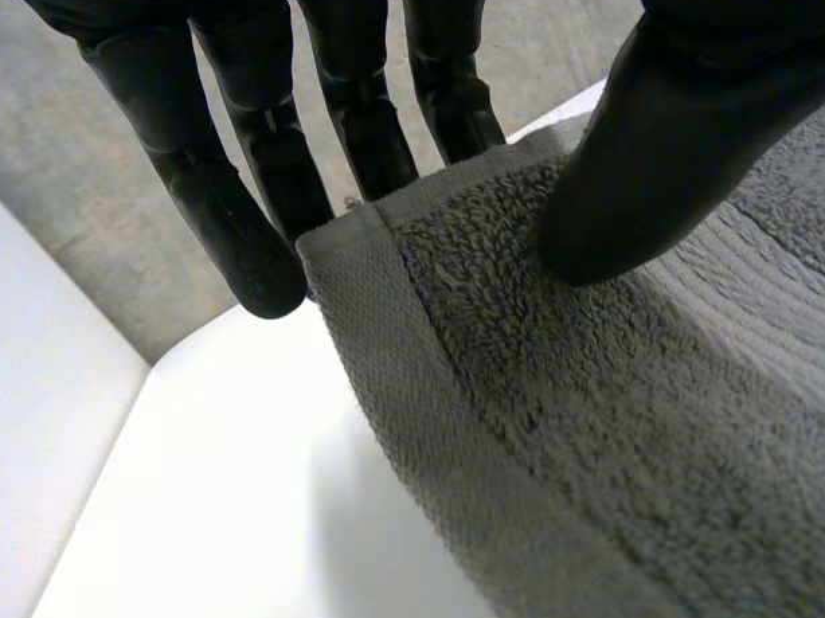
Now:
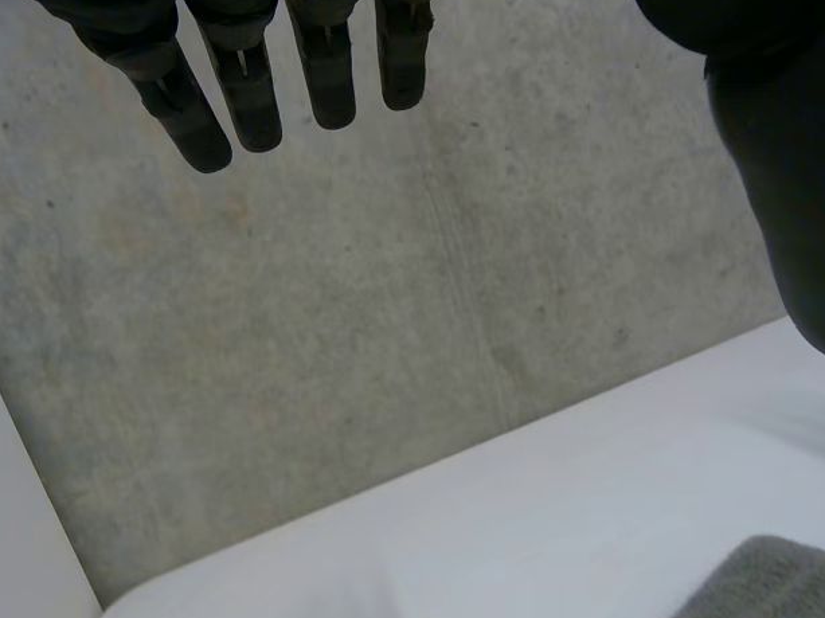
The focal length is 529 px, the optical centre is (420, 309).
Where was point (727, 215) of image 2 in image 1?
out of view
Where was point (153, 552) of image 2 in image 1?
[190, 299]
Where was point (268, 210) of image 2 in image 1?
out of view
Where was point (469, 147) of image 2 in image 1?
out of view
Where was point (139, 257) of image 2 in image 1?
out of view
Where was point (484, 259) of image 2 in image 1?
out of view
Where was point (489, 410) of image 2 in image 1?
[562, 60]
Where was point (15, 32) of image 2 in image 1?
out of view
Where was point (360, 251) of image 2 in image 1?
out of view
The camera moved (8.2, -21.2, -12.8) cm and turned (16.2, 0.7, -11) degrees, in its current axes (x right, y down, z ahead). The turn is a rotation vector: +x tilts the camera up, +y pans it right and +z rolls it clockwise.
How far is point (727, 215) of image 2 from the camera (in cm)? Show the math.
Match in image 1: out of view, so can't triangulate
Depth ≈ 81.2 cm
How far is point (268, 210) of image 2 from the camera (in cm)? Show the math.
Match in image 1: out of view, so can't triangulate
Depth ≈ 65.3 cm
